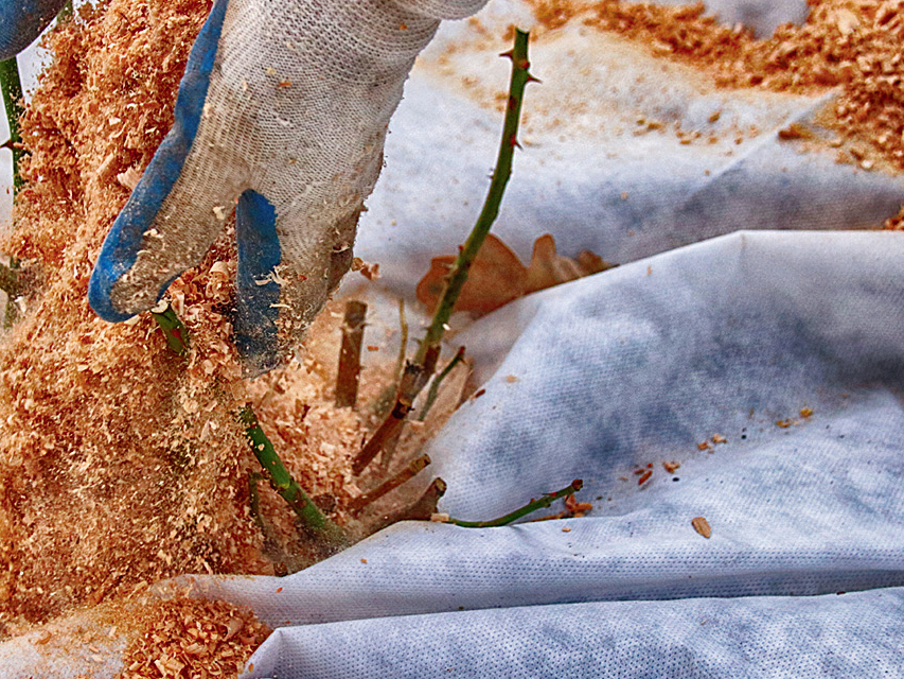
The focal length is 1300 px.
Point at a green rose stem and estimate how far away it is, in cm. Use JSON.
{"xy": [460, 267], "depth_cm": 69.1}
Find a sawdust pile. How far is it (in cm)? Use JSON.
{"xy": [103, 392], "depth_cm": 56.8}
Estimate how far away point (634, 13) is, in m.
0.97
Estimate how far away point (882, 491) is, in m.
0.64
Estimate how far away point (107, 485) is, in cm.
59.6
